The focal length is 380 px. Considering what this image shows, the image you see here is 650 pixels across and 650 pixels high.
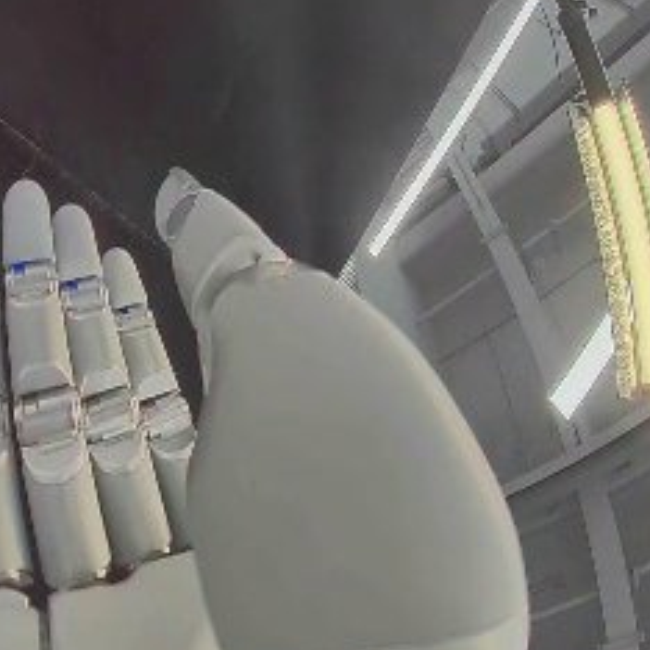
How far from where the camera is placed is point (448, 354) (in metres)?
2.935

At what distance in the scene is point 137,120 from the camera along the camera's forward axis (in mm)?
732

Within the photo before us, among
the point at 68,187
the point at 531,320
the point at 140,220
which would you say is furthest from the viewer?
the point at 531,320

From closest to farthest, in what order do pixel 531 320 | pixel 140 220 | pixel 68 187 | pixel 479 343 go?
pixel 68 187 < pixel 140 220 < pixel 531 320 < pixel 479 343

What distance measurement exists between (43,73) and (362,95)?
31.75 inches

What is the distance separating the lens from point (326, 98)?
0.940 m

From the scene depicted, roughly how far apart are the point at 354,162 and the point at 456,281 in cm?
206.1

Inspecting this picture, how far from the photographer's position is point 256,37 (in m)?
0.753

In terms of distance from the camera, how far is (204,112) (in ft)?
2.643

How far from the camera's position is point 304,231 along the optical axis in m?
1.190

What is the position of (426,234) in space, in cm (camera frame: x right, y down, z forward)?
(86.1, -59.5, 310.4)

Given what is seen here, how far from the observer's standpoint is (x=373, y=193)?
1.227 meters

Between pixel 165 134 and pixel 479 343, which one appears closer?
pixel 165 134

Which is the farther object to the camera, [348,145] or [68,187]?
[348,145]

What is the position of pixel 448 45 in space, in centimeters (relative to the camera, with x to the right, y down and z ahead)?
(40.5, -66.8, 101.4)

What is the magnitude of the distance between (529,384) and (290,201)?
218.4cm

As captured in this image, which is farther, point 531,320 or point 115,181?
point 531,320

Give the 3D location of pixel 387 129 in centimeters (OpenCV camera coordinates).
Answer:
(20.4, -47.4, 109.6)

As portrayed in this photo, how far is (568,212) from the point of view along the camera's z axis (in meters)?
2.519

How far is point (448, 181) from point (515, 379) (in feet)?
4.435

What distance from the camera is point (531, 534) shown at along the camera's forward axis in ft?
6.970

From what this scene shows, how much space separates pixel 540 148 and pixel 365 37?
2447 millimetres

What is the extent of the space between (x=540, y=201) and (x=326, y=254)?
2242mm
